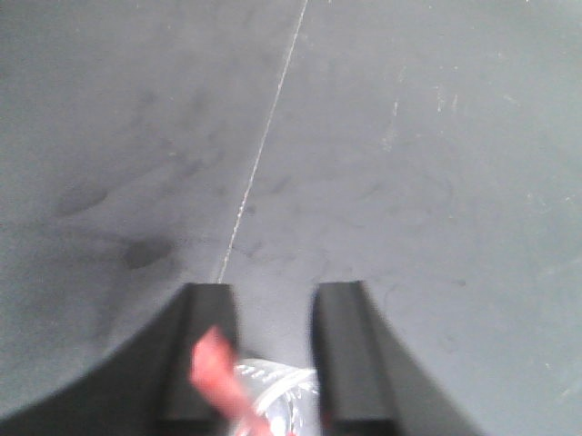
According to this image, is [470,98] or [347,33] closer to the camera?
[347,33]

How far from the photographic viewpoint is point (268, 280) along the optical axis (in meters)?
0.205

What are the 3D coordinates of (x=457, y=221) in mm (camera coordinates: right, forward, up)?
(101, 255, -13)

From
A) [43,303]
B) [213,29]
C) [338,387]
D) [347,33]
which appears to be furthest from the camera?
[347,33]

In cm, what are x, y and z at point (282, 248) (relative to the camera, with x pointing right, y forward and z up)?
(0.1, 21.1, -2.4)

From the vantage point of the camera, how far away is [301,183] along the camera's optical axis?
0.223 meters

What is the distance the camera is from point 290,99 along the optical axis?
0.763ft

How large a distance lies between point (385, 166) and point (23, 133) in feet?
0.566

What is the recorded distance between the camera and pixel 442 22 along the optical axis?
29.1 cm

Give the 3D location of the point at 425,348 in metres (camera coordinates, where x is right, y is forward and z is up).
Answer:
(0.073, 0.227, -0.076)

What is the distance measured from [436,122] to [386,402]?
0.742 ft

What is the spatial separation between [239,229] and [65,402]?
0.141m

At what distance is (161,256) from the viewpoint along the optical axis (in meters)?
0.189

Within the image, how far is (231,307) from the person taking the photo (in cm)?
10.2

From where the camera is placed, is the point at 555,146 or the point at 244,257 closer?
the point at 244,257

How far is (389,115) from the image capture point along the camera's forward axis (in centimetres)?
25.5

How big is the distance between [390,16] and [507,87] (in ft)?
0.312

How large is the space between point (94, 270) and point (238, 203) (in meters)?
0.067

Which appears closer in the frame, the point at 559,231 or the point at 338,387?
the point at 338,387

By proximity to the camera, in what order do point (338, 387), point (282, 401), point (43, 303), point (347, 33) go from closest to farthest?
point (338, 387), point (43, 303), point (282, 401), point (347, 33)

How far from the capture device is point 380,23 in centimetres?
27.0

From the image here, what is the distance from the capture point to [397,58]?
0.268 meters

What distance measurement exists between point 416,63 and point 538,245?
5.25 inches
